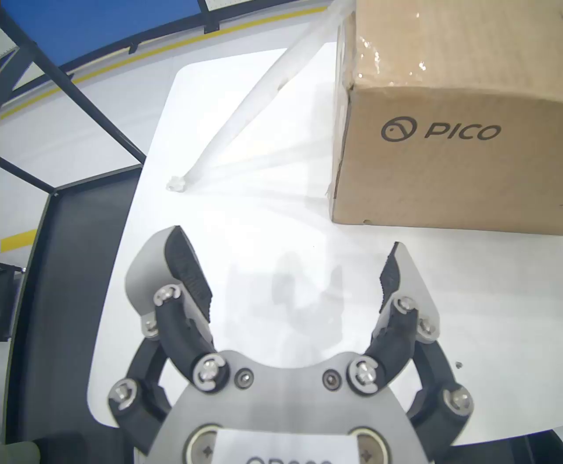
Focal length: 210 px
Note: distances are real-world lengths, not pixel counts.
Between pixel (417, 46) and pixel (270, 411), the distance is 16.5cm.
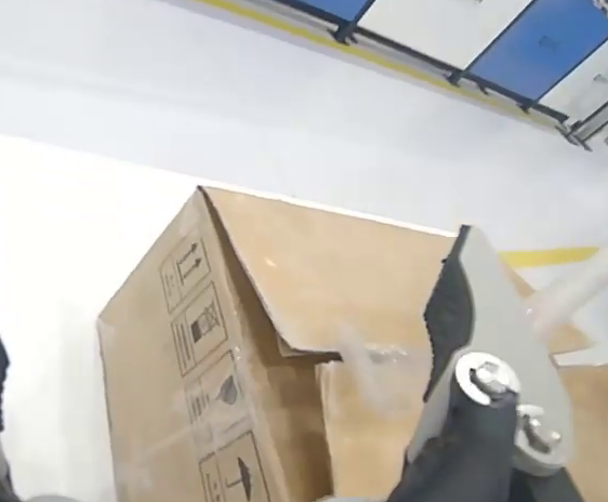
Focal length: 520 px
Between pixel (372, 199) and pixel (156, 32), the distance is 110.6cm.
